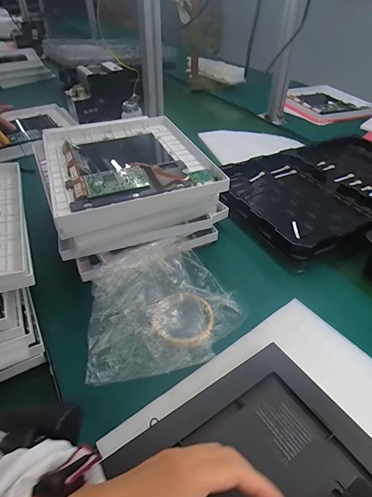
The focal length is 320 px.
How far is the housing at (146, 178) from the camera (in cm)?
58.8
